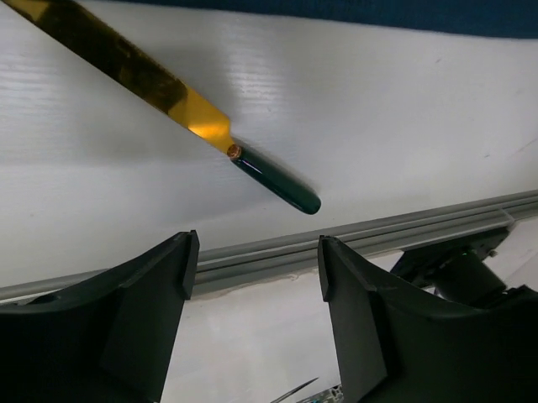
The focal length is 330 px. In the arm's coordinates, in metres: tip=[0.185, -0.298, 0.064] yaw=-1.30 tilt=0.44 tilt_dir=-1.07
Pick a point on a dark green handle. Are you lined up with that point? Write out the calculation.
Dark green handle: at (267, 174)
Going straight down, the gripper lands at: (219, 173)
Gap right in the image ≈ 0.025 m
Gap up in the image ≈ -0.003 m
Image right, in the arm's axes = (cos(yaw), sin(yaw)) = (cos(-1.30), sin(-1.30)) = (0.267, -0.964)
Image up, in the arm's axes = (-sin(yaw), cos(yaw)) = (0.964, 0.267)
Move = gap right × image right + gap up × image up = 0.025 × (0.267, -0.964) + (-0.003) × (0.964, 0.267) = (0.004, -0.025) m
New position = tip + move = (0.185, -0.298) + (0.004, -0.025) = (0.189, -0.323) m
Distance to move = √(0.004² + (-0.025)²) = 0.025 m
Lined up (within 0.02 m)? 0.025 ≥ 0.02, so no
